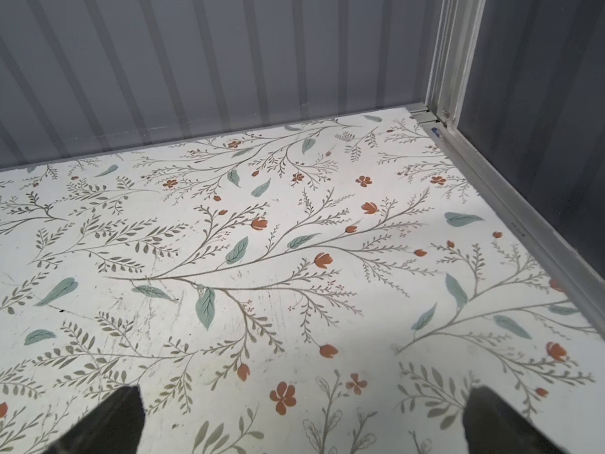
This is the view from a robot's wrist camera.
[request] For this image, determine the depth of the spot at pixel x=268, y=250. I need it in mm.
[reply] about 297 mm
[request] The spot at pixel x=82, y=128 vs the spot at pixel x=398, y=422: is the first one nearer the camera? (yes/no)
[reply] no
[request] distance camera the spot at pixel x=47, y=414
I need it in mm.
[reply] about 218 mm
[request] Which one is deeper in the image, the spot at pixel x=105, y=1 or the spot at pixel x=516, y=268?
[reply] the spot at pixel x=105, y=1
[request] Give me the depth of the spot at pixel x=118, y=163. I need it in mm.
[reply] about 414 mm
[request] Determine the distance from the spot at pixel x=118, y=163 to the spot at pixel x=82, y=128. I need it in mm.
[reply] about 91 mm
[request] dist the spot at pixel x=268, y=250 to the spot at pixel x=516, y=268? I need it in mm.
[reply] about 200 mm
